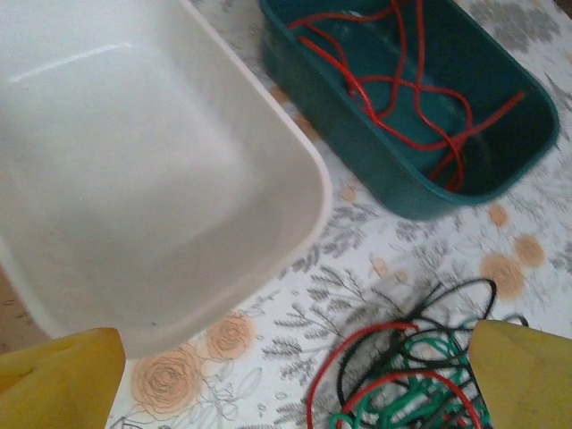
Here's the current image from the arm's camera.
(1) Estimate the camera's range to the white bin located at (134,161).
Solution: About 9.8 in
(2) If I'm looking through this camera, how far away is the spot at (377,289)?
Solution: About 10.0 in
(3) I'd like the distance from the camera to the spot at (229,174).
Solution: About 10.3 in
(4) Range to the spot at (483,281)?
Solution: About 10.8 in
(5) Please tell me the depth of the spot at (433,54) as seen from the camera.
Solution: About 12.9 in
